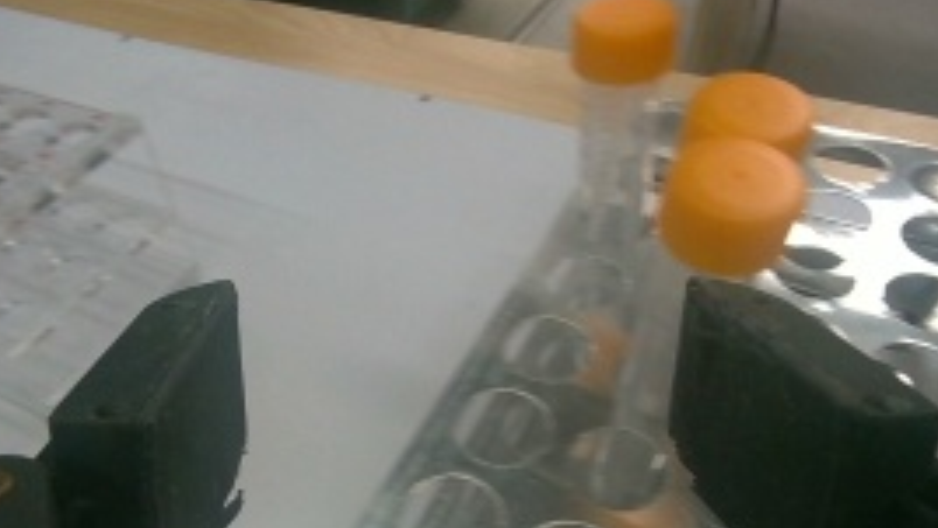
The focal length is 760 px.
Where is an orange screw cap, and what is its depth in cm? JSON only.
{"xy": [747, 106], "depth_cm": 12.7}
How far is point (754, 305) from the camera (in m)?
0.091
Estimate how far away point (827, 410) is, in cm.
7.3
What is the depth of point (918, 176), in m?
0.197
